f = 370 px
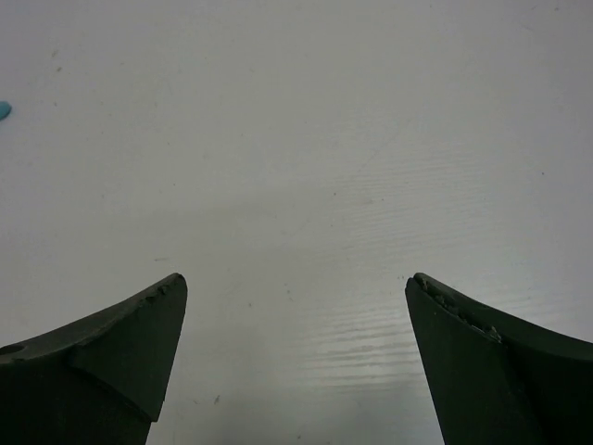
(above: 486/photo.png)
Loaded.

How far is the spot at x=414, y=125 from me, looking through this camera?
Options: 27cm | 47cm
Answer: 27cm
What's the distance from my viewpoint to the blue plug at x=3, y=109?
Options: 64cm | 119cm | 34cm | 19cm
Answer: 34cm
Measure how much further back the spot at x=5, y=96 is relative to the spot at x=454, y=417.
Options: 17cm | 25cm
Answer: 25cm
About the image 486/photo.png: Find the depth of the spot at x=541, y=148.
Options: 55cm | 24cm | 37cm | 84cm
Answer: 24cm
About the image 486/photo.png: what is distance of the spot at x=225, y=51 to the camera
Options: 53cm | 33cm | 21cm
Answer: 33cm
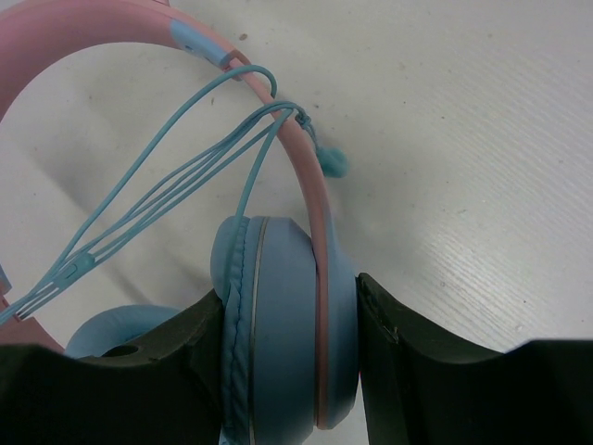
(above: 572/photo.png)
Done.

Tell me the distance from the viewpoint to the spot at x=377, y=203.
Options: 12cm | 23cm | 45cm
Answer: 23cm
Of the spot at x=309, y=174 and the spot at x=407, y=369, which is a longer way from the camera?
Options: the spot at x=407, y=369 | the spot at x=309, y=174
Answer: the spot at x=309, y=174
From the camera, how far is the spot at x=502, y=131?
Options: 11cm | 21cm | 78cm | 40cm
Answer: 21cm
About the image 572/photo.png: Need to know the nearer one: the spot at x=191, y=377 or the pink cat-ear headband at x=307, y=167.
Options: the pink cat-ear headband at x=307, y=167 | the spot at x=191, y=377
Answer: the spot at x=191, y=377
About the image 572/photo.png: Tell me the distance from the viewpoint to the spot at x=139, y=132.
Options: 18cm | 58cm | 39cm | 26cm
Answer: 26cm
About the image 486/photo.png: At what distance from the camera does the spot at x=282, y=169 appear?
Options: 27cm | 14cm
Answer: 27cm
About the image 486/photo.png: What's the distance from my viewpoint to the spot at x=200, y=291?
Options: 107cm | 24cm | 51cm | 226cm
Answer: 24cm
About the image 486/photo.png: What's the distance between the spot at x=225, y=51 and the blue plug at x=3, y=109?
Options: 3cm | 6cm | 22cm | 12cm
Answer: 22cm
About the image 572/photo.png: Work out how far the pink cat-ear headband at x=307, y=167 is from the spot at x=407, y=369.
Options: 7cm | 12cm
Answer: 7cm
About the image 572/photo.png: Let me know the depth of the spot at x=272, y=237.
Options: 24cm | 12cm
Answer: 12cm
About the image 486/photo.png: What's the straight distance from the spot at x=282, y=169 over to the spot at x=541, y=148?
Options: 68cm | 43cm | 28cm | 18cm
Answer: 18cm
